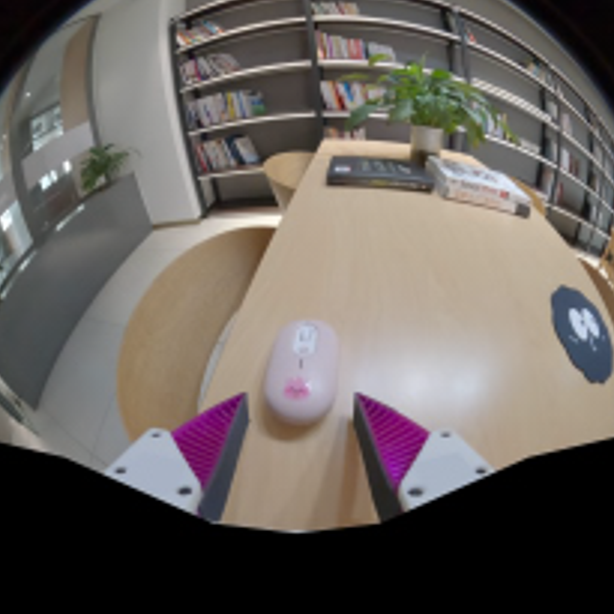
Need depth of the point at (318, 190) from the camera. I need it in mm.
533 mm
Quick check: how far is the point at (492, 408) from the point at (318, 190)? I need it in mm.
517 mm
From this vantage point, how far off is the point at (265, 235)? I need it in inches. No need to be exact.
19 in
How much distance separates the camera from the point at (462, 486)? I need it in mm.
59 mm
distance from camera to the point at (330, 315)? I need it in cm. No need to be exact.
28 cm
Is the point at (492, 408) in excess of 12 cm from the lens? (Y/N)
Y
